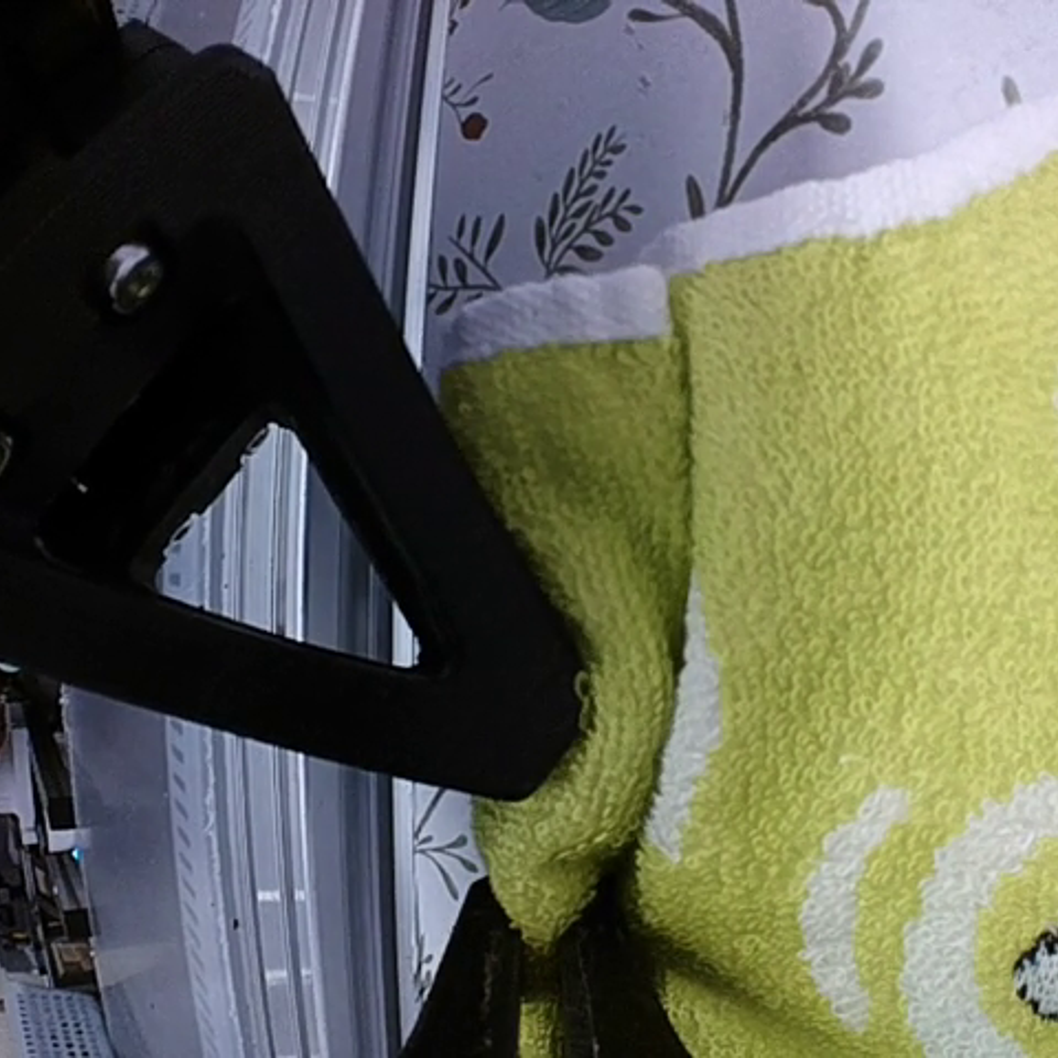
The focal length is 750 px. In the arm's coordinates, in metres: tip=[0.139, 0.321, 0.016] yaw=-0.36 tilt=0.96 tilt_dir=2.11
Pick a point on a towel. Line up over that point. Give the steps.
Towel: at (865, 472)
Where the gripper would land: (542, 907)
Error right in the image ≈ 0.046 m
Error up in the image ≈ 0.054 m
Image right, in the arm's axes = (cos(yaw), sin(yaw)) = (cos(-0.36), sin(-0.36)) = (0.936, -0.352)
Image up, in the arm's axes = (-sin(yaw), cos(yaw)) = (0.352, 0.936)
Move = error right · image right + error up · image up = 0.046 · (0.936, -0.352) + 0.054 · (0.352, 0.936) = (0.062, 0.034) m
Goal = tip + move = (0.139, 0.321) + (0.062, 0.034) = (0.201, 0.355) m
Length of the move = √(0.062² + 0.034²) = 0.071 m
Lined up to begin with (within 0.02 m)? 0.071 ≥ 0.02, so no
